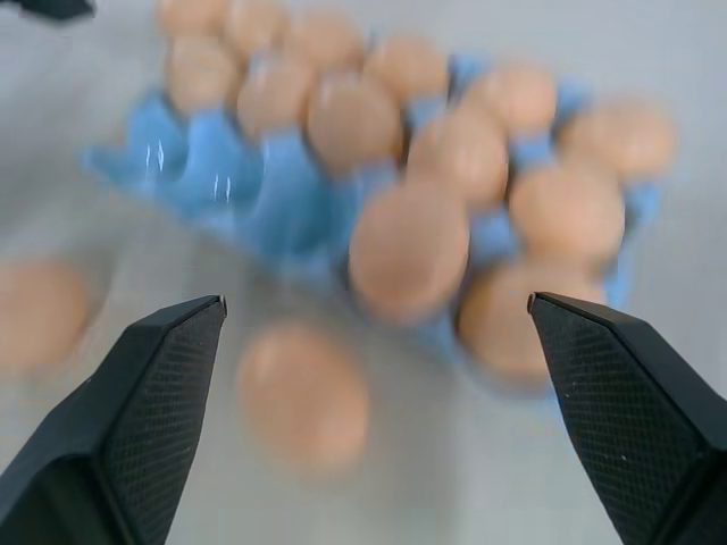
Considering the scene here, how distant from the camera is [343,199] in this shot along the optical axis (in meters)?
0.194

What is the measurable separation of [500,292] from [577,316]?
0.067m

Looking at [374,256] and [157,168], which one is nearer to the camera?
[374,256]

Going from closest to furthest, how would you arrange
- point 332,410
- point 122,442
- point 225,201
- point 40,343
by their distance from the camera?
point 122,442, point 332,410, point 40,343, point 225,201

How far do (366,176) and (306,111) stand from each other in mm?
49

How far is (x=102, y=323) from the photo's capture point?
0.642 feet

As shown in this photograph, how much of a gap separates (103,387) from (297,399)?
0.270 ft

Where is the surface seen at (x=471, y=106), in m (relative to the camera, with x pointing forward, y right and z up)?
(0.199, 0.051, 0.074)

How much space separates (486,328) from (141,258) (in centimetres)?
16.2

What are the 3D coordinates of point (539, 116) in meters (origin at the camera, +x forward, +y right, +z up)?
(0.197, 0.080, 0.069)

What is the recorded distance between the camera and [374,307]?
6.32 inches

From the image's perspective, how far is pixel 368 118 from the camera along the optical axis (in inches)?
7.47

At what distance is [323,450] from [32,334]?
0.398 feet

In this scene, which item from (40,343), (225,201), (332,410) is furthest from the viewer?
(225,201)

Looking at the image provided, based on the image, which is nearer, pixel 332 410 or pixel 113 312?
pixel 332 410

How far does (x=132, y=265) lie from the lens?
0.212 m

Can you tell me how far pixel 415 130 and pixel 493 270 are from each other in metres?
0.075

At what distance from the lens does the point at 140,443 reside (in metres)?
0.062

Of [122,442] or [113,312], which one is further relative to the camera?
[113,312]

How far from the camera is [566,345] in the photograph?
87 millimetres

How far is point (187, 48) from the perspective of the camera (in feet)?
0.754

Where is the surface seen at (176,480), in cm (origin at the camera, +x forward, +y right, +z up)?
(7.4, -3.0, -3.5)

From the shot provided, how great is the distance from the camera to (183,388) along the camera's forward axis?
0.077 metres
